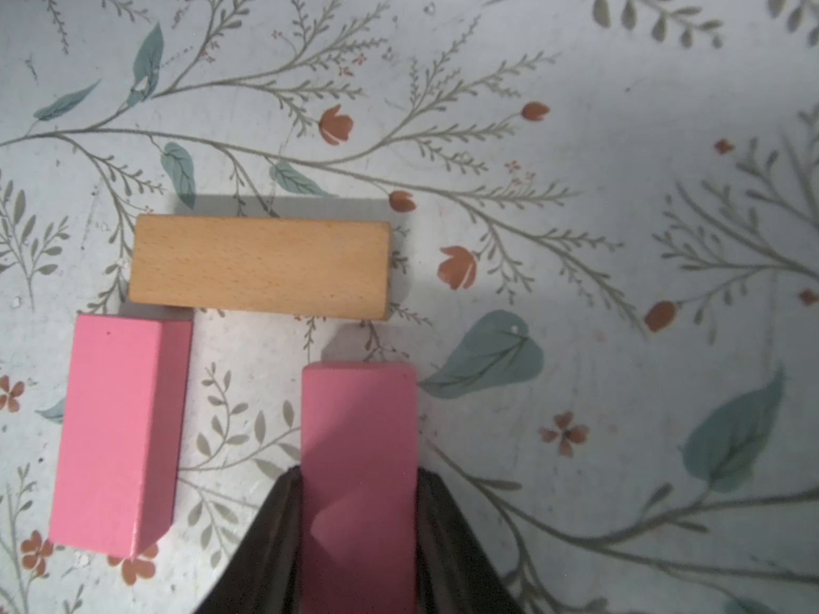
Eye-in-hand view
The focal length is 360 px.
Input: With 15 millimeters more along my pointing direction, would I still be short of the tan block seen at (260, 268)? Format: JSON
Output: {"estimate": true}
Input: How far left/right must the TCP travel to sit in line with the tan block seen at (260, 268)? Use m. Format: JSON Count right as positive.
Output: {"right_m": -0.029}
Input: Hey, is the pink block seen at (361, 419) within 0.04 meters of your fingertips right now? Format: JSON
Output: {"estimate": true}
